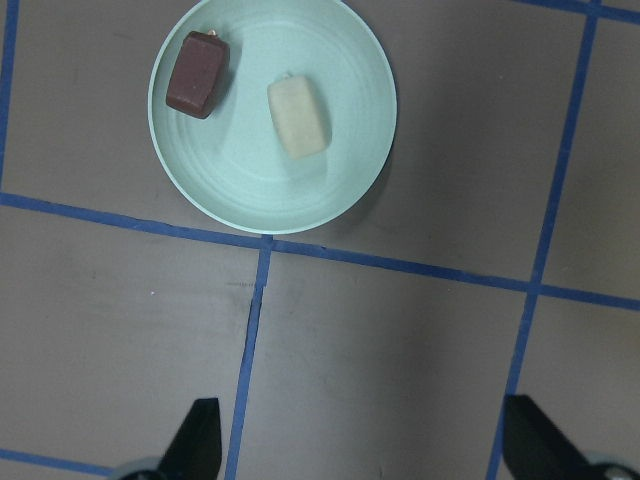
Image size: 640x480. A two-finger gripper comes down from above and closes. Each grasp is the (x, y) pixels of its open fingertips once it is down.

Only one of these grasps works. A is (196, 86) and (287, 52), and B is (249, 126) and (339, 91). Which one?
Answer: B

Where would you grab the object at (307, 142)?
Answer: [[264, 131], [331, 108]]

